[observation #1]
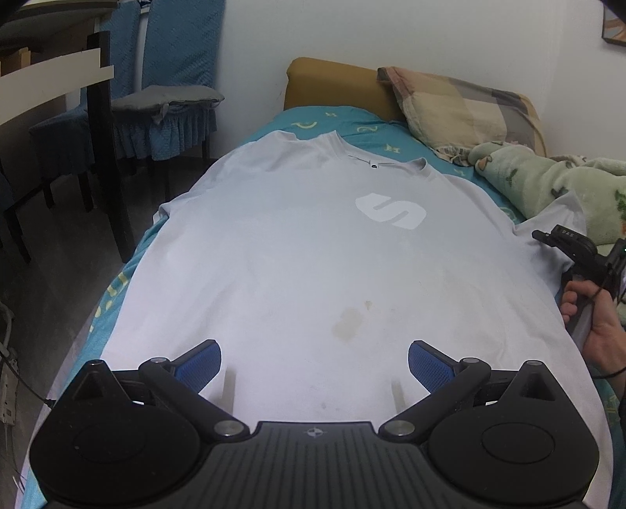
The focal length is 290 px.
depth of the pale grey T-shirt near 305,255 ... 11.6 inches.
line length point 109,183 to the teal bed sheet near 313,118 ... 23.8 inches.
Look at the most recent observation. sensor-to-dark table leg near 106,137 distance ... 20.9 inches.
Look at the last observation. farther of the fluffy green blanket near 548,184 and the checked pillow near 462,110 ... The checked pillow.
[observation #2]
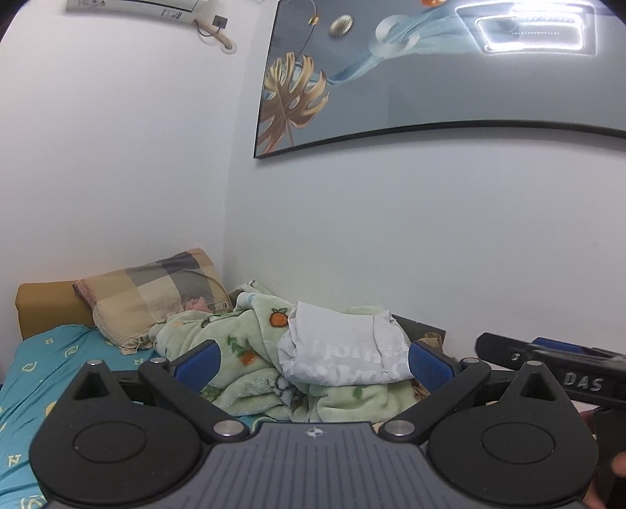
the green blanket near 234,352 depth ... 28.1 inches.
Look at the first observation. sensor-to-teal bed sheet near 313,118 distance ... 29.7 inches.
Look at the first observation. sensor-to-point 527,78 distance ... 31.5 inches.
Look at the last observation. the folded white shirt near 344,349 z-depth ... 25.7 inches.
